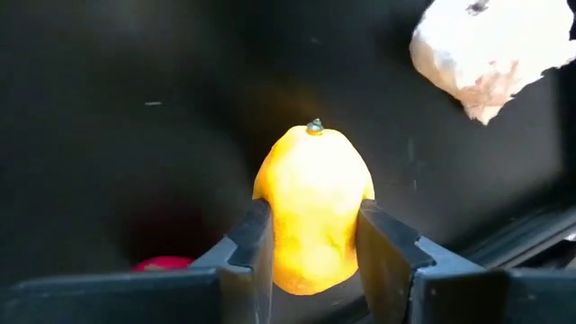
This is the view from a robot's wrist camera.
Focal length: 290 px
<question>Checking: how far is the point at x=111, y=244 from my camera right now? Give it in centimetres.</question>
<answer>Estimated at 14.2 centimetres.</answer>
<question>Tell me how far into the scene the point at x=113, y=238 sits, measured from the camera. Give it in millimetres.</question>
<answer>The depth is 141 millimetres.</answer>
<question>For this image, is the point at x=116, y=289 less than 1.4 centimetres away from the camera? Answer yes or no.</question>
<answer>no</answer>
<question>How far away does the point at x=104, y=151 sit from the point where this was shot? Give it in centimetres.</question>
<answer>Looks like 11.9 centimetres.</answer>
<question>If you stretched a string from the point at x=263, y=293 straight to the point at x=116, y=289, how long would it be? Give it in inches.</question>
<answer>Looks like 1.8 inches.</answer>
